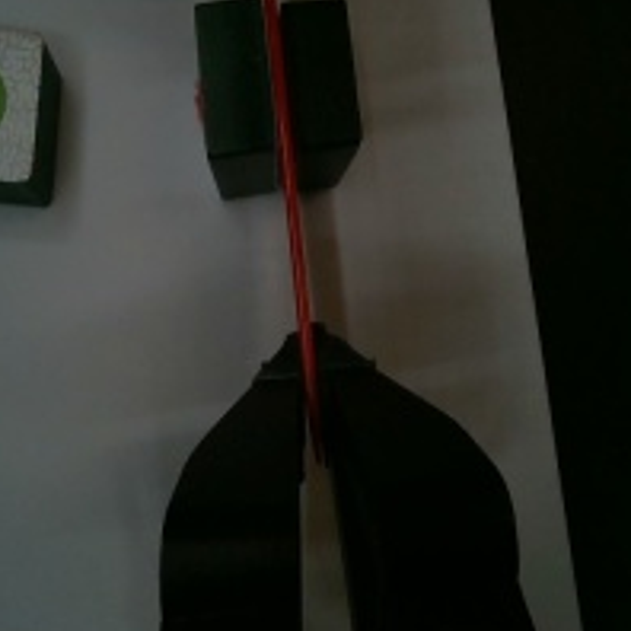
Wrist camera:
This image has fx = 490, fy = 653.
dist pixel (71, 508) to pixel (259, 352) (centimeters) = 7
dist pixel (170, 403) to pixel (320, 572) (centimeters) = 6
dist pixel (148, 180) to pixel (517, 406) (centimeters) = 14
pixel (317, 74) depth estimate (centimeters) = 13
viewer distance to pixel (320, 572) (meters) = 0.16
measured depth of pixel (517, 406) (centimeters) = 17
